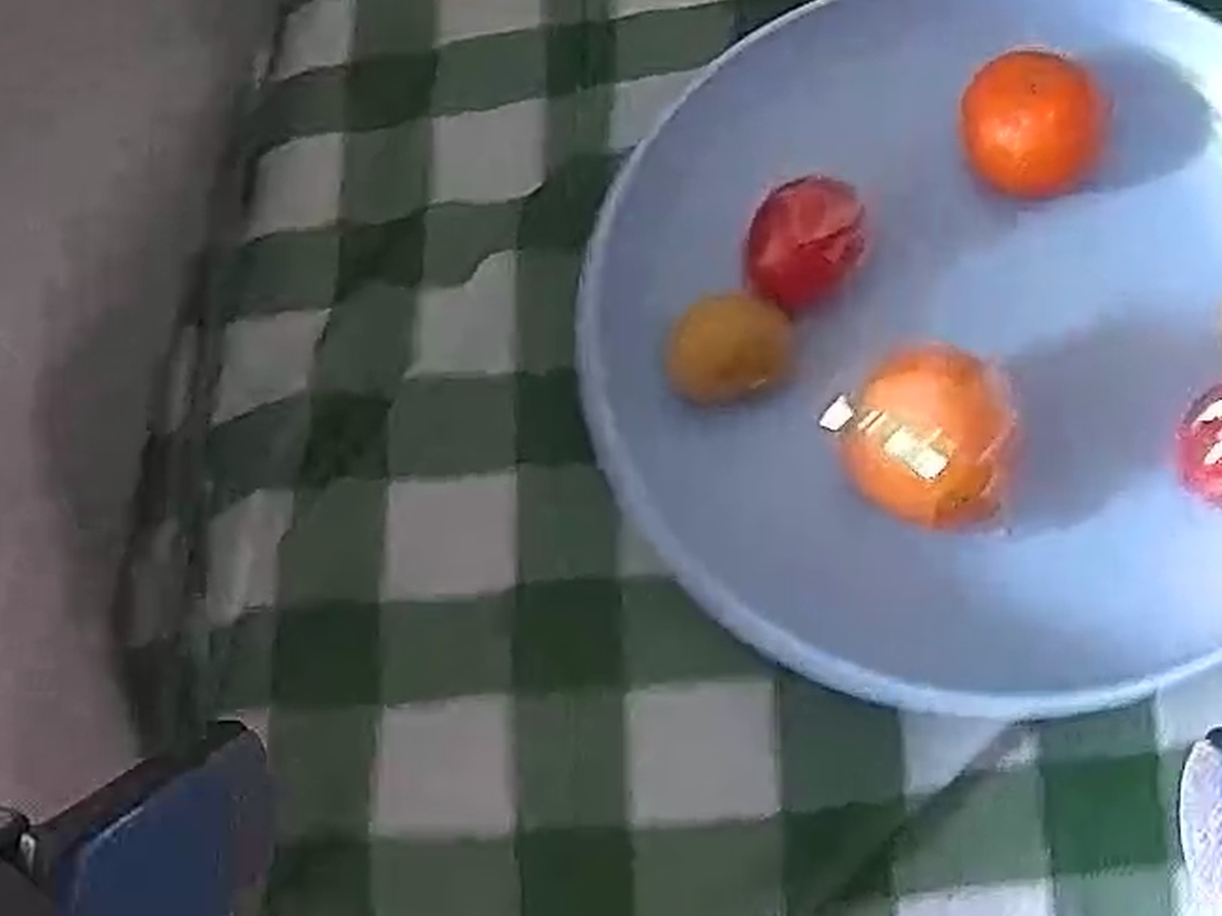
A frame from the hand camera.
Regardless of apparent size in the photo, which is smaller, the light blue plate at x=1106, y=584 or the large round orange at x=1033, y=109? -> large round orange
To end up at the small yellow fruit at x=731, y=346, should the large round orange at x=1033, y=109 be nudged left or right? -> left
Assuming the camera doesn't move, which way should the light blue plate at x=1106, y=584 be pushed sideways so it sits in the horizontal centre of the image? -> left
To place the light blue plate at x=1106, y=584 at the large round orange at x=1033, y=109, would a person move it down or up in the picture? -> up
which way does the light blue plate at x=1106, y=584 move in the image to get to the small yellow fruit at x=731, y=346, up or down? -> up
